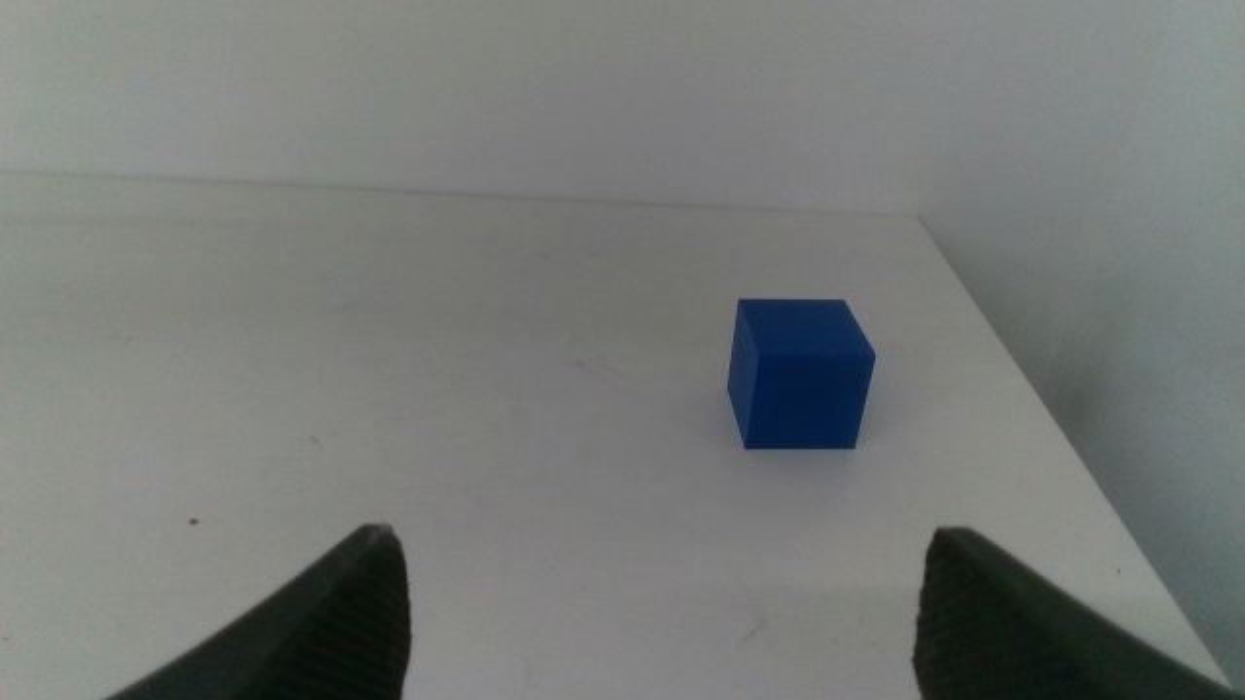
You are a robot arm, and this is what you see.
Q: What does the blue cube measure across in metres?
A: 0.066
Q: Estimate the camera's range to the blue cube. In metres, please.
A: 0.380
